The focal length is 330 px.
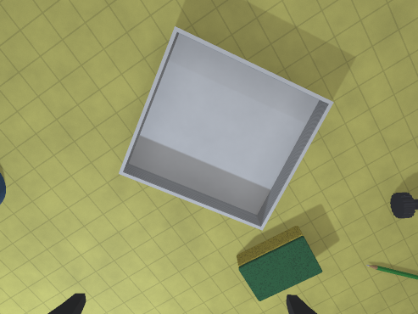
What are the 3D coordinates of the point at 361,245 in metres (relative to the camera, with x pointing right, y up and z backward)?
(0.248, -0.143, -0.537)

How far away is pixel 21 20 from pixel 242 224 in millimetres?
413

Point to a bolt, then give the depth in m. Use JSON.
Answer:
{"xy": [409, 205], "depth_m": 0.478}

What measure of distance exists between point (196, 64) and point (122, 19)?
0.109 meters

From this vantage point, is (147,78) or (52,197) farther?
(52,197)

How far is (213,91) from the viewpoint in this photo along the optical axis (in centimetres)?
45.8

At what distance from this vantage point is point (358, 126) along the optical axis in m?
0.479

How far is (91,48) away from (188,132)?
0.167 meters

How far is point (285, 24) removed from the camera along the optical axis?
43.7cm

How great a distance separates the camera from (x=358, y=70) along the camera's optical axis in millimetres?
456

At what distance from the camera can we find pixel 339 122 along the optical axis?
0.476m

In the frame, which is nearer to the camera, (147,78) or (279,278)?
(147,78)

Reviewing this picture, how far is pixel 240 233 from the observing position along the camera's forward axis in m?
0.527

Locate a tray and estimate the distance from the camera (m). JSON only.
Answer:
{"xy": [222, 131], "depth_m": 0.474}

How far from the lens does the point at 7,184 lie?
0.495m

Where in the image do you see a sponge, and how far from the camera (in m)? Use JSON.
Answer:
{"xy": [278, 263], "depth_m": 0.500}

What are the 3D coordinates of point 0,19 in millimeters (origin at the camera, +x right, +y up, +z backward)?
(-264, 173, -430)

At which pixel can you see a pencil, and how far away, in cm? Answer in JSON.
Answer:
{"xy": [405, 274], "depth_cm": 54.7}

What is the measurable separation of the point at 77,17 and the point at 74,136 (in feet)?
0.512

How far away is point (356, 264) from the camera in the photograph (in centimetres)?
54.8
